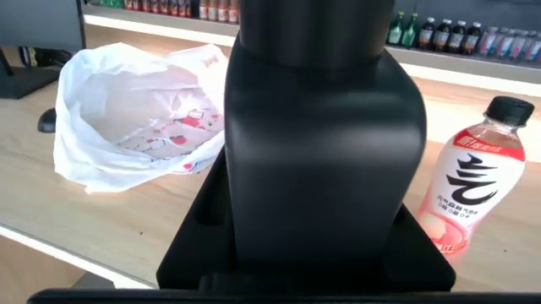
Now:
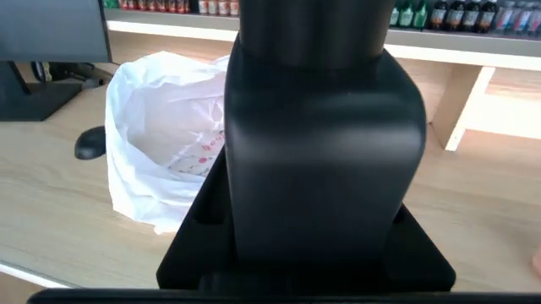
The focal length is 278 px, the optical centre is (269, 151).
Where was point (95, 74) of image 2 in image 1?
hidden
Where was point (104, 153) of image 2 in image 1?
hidden
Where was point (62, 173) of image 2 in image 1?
[23, 142]
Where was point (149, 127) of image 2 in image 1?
[108, 111]
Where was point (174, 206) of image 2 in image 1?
[109, 173]
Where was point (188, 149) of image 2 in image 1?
[141, 132]
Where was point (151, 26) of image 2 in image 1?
[122, 22]
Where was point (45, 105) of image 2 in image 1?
[24, 86]
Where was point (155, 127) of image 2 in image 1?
[113, 109]
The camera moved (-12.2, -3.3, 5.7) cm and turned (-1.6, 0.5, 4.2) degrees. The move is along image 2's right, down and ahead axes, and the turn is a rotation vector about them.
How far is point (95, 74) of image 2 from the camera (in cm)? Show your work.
In image 1: hidden, so can't triangulate
Estimated depth: about 74.1 cm
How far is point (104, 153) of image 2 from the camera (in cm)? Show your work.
In image 1: hidden, so can't triangulate
Estimated depth: about 48.9 cm
